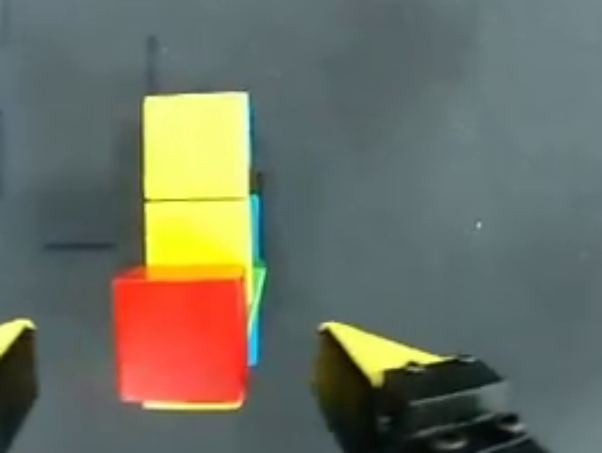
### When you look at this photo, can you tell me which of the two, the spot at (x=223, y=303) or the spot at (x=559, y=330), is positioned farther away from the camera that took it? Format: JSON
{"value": "spot at (x=559, y=330)"}

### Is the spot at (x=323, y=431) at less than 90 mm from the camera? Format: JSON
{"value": false}

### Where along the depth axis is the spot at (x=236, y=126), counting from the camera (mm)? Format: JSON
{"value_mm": 134}

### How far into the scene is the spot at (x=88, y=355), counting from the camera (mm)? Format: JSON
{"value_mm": 219}

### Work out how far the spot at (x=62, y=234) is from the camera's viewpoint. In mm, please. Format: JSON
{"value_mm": 215}

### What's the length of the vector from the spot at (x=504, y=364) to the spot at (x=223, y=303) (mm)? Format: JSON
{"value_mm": 197}

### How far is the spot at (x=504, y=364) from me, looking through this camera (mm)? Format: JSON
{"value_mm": 243}

